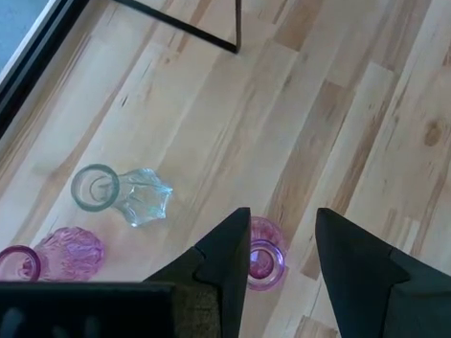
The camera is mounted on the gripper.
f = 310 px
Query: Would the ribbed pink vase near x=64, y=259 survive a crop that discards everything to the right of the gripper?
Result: yes
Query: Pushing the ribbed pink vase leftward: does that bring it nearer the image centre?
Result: no
